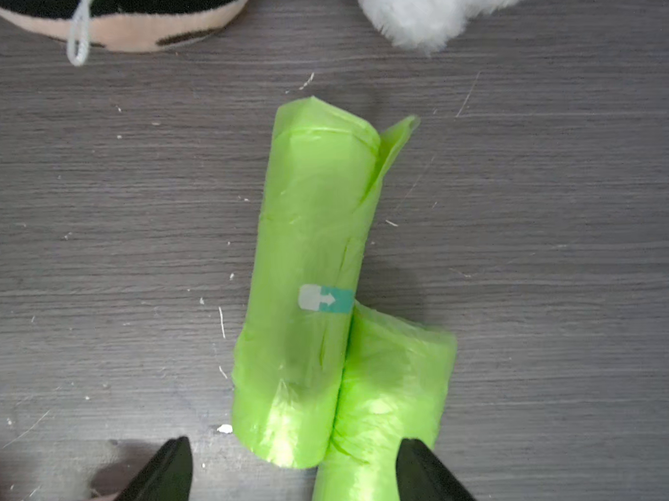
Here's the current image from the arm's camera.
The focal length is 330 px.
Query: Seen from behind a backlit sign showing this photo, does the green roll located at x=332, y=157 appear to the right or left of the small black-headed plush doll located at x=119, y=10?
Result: Left.
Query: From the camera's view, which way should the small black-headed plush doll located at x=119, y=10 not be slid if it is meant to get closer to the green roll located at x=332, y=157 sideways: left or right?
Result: Left.
